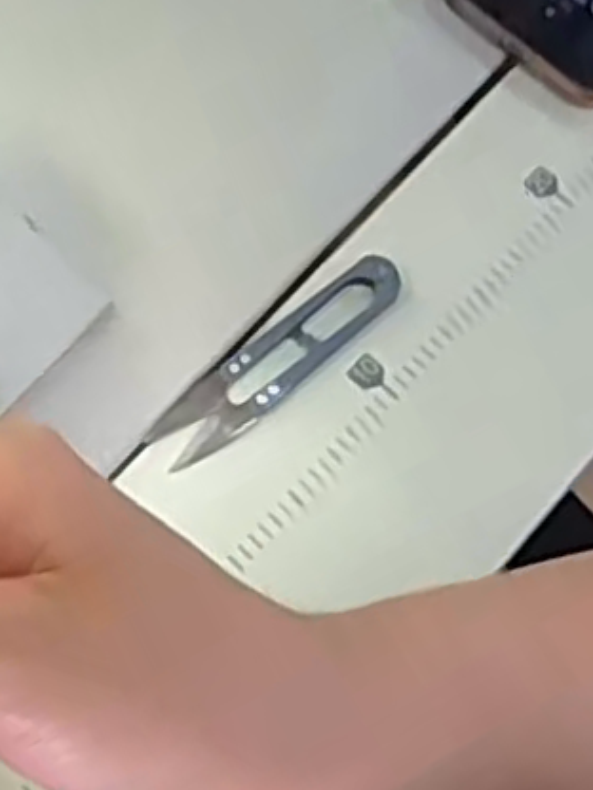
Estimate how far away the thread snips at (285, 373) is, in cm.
41.8
